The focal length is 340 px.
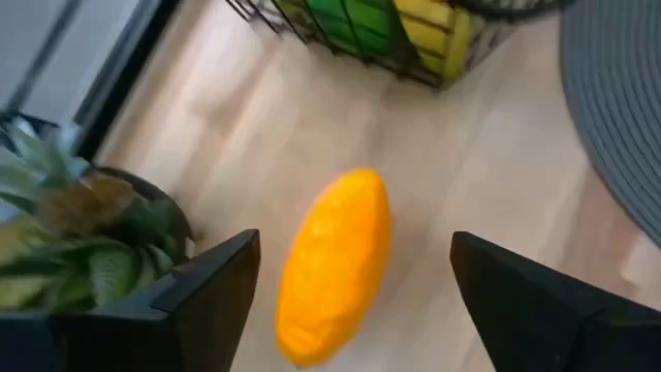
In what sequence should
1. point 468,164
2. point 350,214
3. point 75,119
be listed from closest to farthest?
point 350,214 < point 468,164 < point 75,119

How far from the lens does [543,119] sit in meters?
0.215

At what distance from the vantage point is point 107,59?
0.254 metres

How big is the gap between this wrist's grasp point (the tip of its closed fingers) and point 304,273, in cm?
9.7

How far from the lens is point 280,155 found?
0.238 m

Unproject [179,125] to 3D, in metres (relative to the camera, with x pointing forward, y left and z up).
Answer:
(0.253, 0.117, 0.048)

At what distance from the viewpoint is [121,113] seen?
0.849 ft

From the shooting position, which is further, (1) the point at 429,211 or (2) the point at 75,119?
(2) the point at 75,119

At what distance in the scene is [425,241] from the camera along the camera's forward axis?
8.55 inches

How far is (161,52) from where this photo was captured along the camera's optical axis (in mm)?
263

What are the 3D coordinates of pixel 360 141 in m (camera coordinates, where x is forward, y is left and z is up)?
(0.231, -0.020, 0.033)

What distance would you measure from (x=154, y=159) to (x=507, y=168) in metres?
0.251

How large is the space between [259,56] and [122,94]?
0.362ft

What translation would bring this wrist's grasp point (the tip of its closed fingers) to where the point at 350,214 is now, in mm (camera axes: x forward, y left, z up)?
(82, 0, 4)

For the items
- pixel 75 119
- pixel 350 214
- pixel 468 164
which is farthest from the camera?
pixel 75 119

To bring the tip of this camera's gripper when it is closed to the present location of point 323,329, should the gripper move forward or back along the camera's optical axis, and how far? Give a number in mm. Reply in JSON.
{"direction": "forward", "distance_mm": 81}

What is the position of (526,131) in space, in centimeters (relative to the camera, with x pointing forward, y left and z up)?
(21.6, -12.6, 3.7)

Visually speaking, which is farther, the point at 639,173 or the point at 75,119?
the point at 75,119

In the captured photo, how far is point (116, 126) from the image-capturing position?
25.9 cm

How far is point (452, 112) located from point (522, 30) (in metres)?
0.073

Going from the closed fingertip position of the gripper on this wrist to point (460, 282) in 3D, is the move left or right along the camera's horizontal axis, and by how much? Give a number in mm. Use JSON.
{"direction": "right", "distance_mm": 29}

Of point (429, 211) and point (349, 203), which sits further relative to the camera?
point (429, 211)

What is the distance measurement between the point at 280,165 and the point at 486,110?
0.145m

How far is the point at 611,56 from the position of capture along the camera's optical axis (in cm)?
21.3

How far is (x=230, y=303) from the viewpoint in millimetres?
80

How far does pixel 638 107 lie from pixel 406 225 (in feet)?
0.531

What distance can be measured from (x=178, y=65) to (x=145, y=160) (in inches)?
3.09
